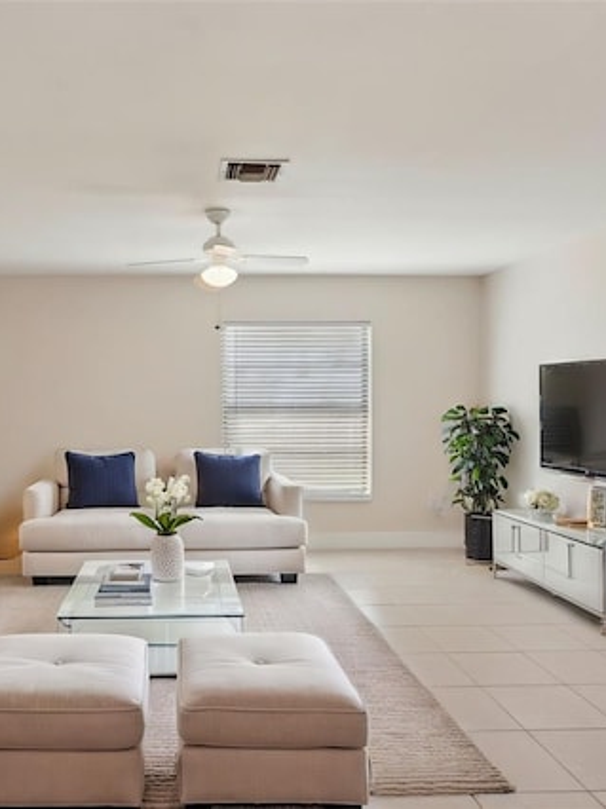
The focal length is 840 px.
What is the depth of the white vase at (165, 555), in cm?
438.7
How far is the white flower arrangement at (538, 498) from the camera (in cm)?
571.1
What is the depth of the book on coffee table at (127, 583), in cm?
438.3
